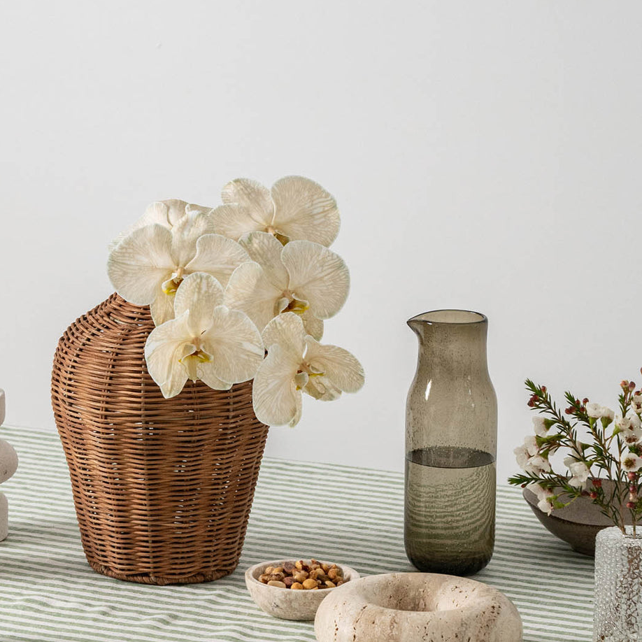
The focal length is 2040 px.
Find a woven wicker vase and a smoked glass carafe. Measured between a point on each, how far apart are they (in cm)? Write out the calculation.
Woven wicker vase: at (150, 455), depth ~ 197.8 cm
Smoked glass carafe: at (449, 447), depth ~ 199.5 cm
Gap in the image plane ~ 29.3 cm
Depth gap = 199.5 - 197.8 = 1.7 cm
Straight-line distance = sqrt(gap in the image plane**2 + depth gap**2) = sqrt(29.3**2 + 1.7**2) = 29.3 cm
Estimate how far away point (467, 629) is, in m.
1.774
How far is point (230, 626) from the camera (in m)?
1.935
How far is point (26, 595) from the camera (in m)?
2.017
